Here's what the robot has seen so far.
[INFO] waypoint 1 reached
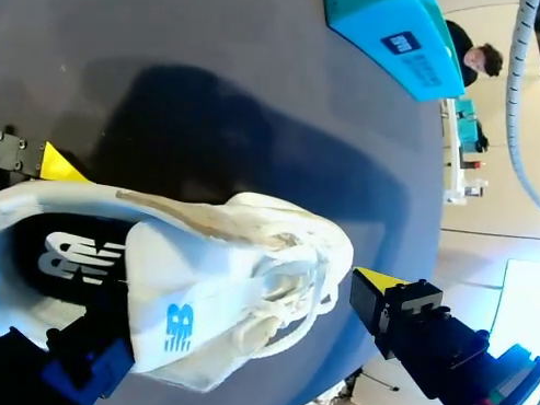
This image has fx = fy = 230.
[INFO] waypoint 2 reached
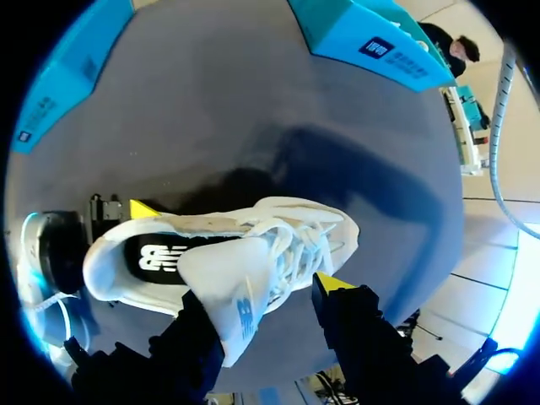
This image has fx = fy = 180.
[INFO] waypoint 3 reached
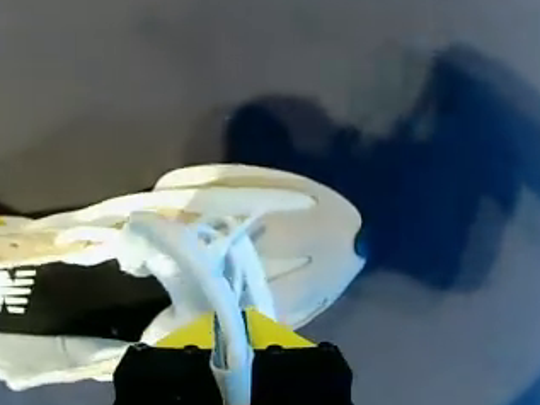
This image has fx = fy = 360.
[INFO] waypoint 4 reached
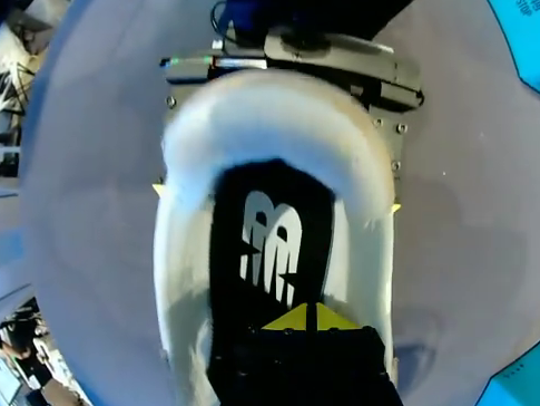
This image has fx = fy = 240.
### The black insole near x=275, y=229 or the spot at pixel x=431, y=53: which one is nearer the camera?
the black insole near x=275, y=229

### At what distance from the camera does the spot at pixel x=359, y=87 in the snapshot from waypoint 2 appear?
253 mm

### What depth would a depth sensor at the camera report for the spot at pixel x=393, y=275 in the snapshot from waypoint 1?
421 mm

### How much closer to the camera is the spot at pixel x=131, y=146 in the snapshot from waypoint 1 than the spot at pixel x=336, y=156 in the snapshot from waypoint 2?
99 mm

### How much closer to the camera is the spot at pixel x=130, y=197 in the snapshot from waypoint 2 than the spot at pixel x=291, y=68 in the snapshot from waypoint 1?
53 mm

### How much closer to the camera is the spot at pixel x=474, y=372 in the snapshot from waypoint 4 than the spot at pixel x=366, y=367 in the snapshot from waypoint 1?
1618 mm

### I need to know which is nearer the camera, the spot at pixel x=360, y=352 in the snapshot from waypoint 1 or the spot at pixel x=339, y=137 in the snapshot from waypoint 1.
the spot at pixel x=339, y=137 in the snapshot from waypoint 1

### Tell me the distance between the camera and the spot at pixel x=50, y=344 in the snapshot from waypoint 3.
179 mm

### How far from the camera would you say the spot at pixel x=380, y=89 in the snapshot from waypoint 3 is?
227 mm

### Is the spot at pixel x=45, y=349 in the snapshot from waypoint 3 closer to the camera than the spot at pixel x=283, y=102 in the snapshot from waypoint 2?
yep

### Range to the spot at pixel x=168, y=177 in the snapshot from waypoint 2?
182 mm

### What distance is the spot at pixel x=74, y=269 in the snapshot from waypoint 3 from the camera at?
184 mm

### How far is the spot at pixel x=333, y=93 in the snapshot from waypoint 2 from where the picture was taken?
238 mm

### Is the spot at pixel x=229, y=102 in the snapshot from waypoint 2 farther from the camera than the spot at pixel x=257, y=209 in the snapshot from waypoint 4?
yep

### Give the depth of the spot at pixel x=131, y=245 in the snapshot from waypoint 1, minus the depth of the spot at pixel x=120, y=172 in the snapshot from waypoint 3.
-140 mm

